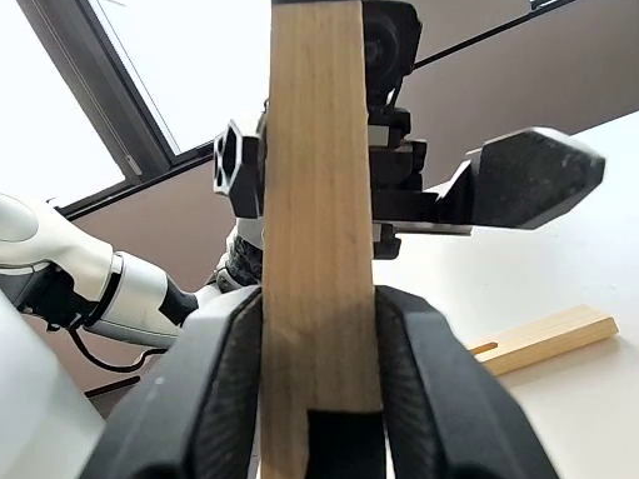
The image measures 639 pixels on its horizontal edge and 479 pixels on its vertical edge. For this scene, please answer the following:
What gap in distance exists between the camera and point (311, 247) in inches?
3.79

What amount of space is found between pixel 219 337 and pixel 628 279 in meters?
0.44

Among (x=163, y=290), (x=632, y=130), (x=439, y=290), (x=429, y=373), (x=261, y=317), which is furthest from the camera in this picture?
(x=632, y=130)

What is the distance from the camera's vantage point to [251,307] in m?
0.09

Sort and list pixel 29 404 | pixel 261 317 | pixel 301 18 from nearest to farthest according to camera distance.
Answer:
pixel 261 317, pixel 301 18, pixel 29 404

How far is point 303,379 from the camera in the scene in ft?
0.29

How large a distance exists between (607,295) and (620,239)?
0.10 meters

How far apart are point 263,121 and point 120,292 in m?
0.28

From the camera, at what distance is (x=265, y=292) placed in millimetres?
94

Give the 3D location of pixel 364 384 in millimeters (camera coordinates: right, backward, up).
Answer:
(11, -87, -35)

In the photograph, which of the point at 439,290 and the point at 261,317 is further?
the point at 439,290

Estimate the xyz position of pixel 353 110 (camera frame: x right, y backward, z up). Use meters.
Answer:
(0.010, -0.110, 0.036)

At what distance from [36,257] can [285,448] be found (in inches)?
12.13

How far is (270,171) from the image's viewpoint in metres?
0.11

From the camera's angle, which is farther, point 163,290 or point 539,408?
point 163,290

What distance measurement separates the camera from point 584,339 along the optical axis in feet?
1.04

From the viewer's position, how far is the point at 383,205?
0.606ft

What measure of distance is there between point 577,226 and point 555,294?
141 mm

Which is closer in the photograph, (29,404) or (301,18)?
(301,18)

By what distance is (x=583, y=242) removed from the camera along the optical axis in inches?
17.32

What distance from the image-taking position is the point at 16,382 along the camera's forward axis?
0.825 ft

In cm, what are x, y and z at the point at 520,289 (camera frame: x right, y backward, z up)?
(22.5, -41.4, -5.6)

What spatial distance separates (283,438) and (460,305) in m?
0.39
